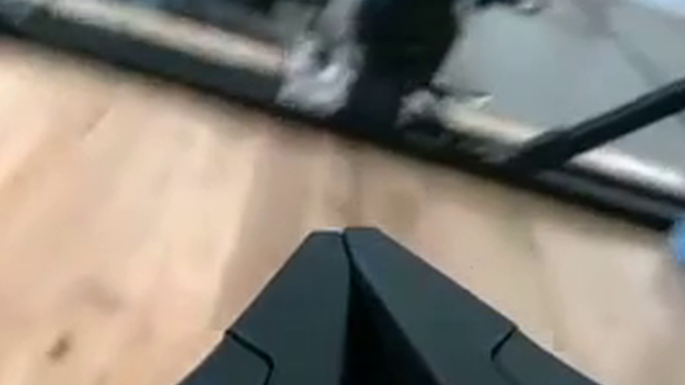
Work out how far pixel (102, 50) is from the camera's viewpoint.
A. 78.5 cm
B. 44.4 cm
A.
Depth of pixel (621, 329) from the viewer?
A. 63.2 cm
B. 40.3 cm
A.
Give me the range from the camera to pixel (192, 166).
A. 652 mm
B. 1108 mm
A.
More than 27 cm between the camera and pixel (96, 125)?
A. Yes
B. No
A.
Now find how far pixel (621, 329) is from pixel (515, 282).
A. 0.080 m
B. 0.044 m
A.
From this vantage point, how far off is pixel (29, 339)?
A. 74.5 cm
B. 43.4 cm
B.
